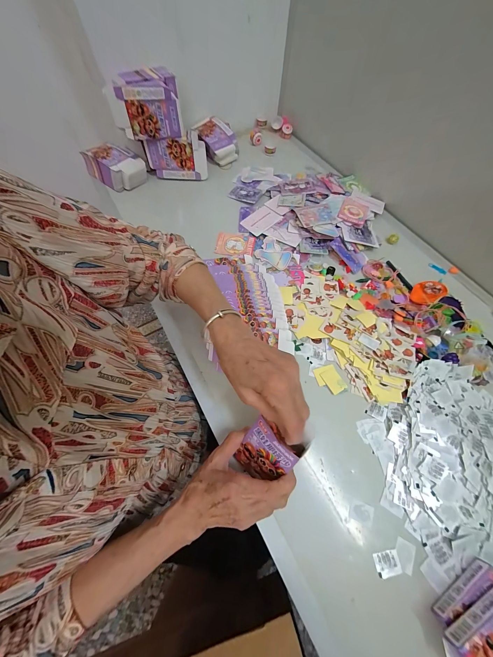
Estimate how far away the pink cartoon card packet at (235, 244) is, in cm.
50.9
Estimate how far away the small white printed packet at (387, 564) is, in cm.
28.3
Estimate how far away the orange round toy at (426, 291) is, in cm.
44.1
